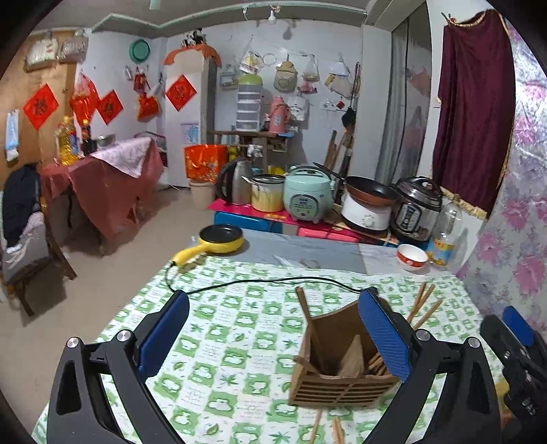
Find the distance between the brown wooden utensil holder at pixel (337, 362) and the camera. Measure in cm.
I'd estimate 26.5 cm.
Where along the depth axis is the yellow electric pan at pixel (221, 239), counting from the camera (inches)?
It's roughly 25.6 in from the lens.
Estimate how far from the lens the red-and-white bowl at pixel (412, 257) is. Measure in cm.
The camera is 61.6 cm from the red-and-white bowl at pixel (412, 257).
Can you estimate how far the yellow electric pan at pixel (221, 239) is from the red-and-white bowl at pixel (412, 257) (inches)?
About 25.7 in, straight-line.
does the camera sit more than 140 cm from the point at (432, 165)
no
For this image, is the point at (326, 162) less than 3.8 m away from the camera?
yes
